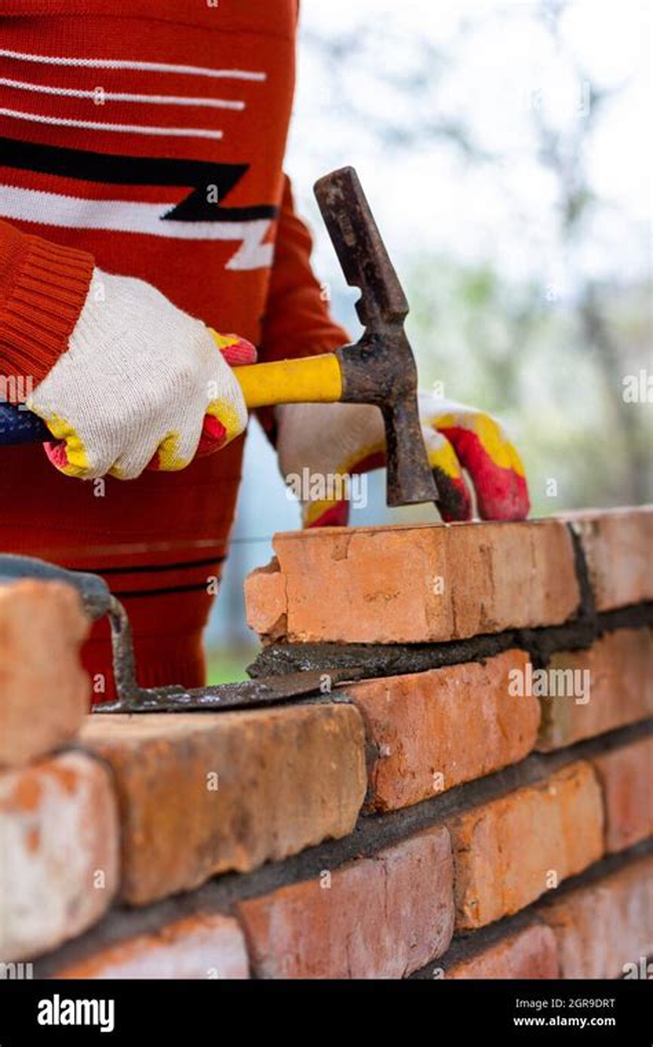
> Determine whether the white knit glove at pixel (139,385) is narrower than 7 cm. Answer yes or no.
no
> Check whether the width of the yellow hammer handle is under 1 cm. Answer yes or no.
no
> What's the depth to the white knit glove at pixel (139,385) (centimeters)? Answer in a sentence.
From the viewpoint of this photo, the white knit glove at pixel (139,385) is 103 cm away.
